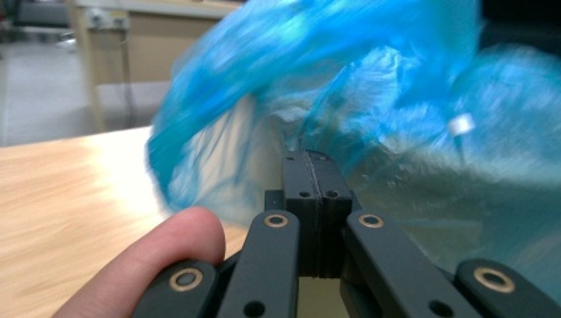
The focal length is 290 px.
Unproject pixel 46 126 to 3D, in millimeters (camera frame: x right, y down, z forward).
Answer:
(-1323, -184, 1614)

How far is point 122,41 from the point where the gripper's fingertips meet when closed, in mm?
1557

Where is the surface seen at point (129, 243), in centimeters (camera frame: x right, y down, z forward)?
(-14.8, 8.2, 28.0)

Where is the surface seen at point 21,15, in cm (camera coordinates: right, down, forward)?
(-243.3, -135.3, 269.4)

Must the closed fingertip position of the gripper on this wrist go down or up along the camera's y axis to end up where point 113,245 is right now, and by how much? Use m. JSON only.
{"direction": "down", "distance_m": 0.076}

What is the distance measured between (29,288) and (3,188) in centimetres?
15.2

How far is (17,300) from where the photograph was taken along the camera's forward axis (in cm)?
22.2

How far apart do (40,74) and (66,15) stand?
104.5 cm

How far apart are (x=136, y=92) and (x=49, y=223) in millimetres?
2235

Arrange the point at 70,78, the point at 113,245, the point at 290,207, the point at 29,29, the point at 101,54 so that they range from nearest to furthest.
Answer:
the point at 290,207
the point at 113,245
the point at 101,54
the point at 70,78
the point at 29,29

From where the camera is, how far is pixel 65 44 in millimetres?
2895

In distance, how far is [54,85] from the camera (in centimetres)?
208.5

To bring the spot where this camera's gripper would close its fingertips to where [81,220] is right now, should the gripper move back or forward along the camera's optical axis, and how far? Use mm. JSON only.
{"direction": "forward", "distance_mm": 181}

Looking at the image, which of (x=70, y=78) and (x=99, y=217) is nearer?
(x=99, y=217)

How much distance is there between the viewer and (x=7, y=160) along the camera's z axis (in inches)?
13.93

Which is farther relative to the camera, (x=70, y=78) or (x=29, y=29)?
(x=29, y=29)

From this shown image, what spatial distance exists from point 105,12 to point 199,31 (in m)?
0.451

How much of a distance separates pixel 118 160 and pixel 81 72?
2572mm

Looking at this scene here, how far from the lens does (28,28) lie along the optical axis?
10.626ft

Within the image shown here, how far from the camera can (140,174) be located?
371mm

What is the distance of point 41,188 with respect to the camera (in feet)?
1.062

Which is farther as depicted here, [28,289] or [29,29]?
[29,29]

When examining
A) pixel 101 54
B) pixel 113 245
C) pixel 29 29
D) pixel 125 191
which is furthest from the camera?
pixel 29 29

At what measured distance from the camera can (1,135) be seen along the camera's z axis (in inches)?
57.92

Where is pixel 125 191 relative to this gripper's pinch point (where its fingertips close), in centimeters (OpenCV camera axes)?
(-19.4, 3.1, 22.7)

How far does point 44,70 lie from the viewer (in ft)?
7.506

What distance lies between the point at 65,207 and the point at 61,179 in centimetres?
5.4
